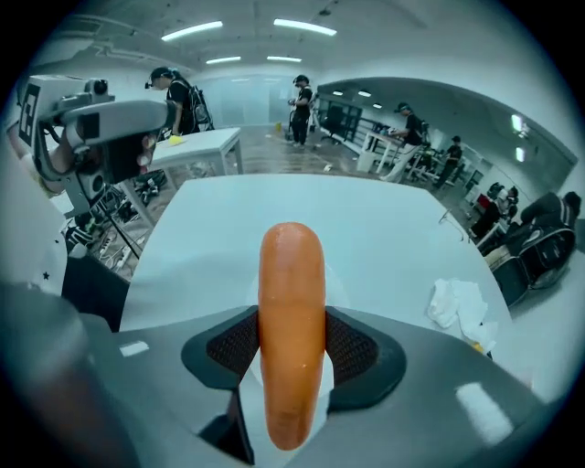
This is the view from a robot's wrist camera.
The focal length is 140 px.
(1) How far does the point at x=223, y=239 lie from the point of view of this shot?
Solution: 9 inches.
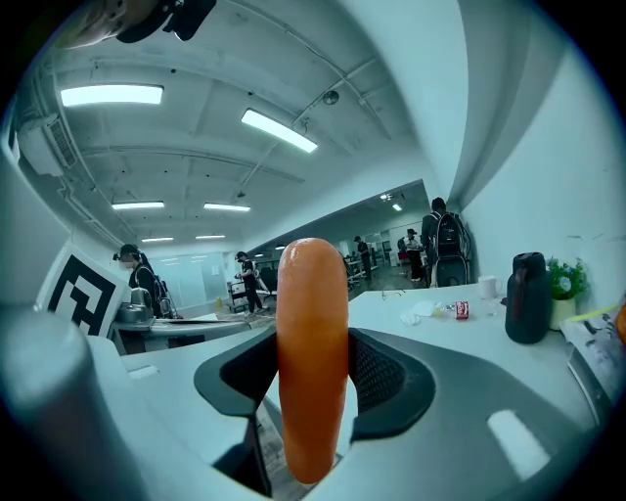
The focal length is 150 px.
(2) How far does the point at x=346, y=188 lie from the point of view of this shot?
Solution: 118 inches.
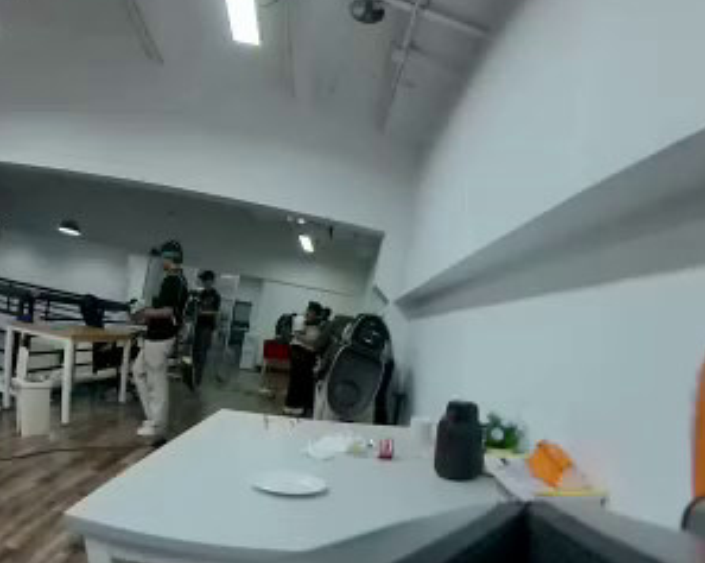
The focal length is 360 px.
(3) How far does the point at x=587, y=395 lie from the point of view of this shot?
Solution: 27 inches.
